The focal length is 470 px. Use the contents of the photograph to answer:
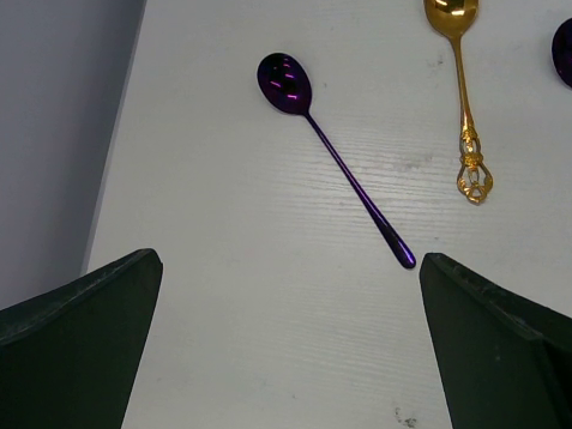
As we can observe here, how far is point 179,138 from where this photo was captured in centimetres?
42.3

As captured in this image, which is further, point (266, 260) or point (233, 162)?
point (233, 162)

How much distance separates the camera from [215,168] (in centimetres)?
40.6

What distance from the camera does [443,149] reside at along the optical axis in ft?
1.161

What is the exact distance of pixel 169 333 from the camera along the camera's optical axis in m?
0.384

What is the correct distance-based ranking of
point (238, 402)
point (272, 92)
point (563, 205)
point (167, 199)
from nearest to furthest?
point (563, 205) → point (238, 402) → point (272, 92) → point (167, 199)

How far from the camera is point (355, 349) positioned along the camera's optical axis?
1.116ft

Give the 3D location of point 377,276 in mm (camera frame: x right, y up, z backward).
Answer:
(68, -46, -347)

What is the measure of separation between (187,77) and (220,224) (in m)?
0.147

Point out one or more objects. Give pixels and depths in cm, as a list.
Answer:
- gold spoon (457, 44): 36.7 cm

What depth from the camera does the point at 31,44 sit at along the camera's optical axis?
0.390 meters

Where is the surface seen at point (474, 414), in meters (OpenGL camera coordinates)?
(0.042, -0.045, -0.103)

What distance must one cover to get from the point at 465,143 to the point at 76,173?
1.137 feet

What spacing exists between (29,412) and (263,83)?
337 millimetres

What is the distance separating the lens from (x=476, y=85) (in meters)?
0.357

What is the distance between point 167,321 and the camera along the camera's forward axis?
38.7cm

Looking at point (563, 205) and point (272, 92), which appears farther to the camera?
point (272, 92)

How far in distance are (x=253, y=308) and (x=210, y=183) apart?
0.112m
